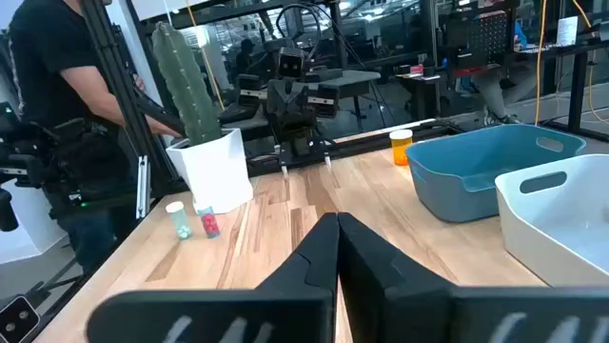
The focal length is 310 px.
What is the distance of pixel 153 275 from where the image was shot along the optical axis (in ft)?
1.446

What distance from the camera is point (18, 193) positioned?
240.0 centimetres

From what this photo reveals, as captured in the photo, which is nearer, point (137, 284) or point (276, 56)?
point (137, 284)

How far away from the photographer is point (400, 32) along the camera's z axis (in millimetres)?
3446

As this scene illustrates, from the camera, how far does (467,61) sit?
221.7 cm

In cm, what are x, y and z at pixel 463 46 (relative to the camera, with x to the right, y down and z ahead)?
(108.3, -88.5, 216.3)

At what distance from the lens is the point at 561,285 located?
0.906 feet

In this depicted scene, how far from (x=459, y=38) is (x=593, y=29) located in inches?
47.06

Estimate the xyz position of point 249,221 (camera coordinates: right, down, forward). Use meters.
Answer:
(-0.107, 0.088, 0.541)

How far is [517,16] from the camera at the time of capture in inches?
85.17

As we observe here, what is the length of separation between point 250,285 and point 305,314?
0.374 meters

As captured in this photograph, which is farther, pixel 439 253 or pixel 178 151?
pixel 178 151

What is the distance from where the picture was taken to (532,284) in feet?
0.979

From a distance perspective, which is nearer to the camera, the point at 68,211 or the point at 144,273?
the point at 144,273

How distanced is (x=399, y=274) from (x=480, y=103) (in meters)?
3.636

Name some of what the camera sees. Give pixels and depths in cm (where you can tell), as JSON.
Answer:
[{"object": "teal bin", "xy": [485, 171], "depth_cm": 51.6}, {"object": "amber bottle", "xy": [400, 147]}, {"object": "counter", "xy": [314, 204], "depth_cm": 55.5}]

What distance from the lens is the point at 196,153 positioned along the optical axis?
0.545 m

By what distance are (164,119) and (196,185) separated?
216 mm
